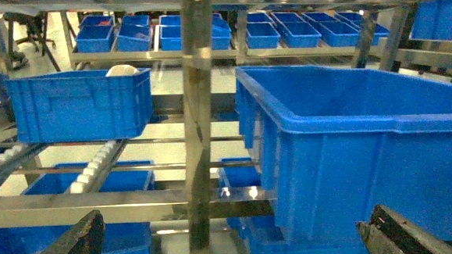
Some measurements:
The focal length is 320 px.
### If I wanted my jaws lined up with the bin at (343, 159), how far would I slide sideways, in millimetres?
right 142

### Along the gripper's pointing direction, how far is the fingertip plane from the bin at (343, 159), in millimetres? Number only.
223

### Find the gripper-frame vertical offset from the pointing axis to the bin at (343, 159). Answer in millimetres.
down 118

